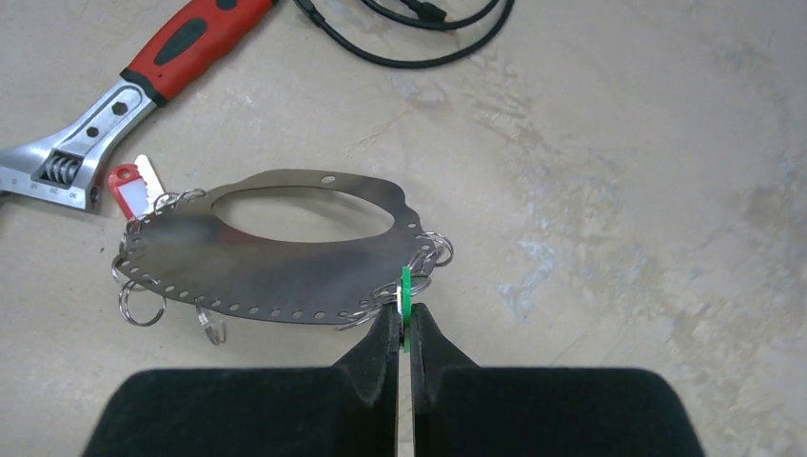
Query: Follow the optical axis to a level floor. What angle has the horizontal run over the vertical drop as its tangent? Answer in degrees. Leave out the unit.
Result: 14
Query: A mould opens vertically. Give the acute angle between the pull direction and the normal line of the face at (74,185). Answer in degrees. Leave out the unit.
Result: 16
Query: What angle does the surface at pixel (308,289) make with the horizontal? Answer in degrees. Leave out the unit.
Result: 46
